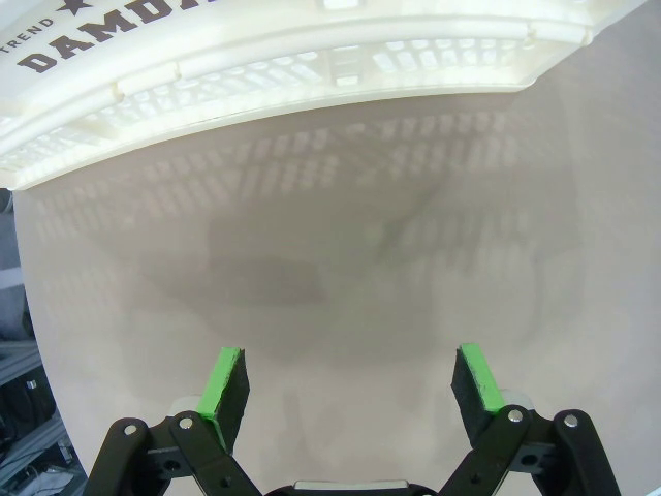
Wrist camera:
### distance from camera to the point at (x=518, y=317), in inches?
8 in.

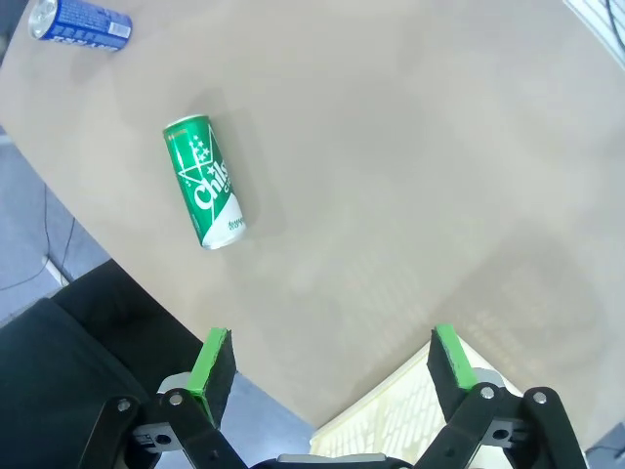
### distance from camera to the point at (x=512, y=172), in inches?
12 in.

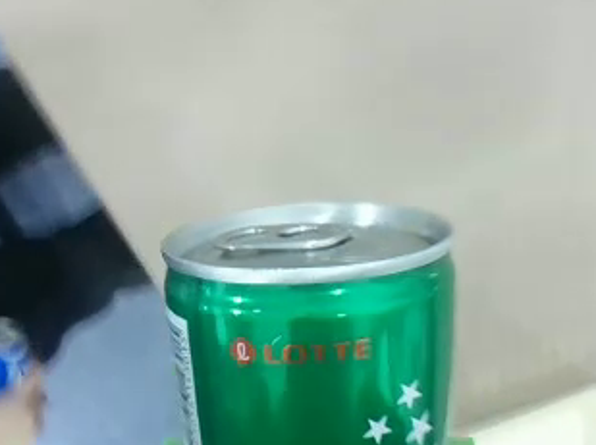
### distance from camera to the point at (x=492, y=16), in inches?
14 in.

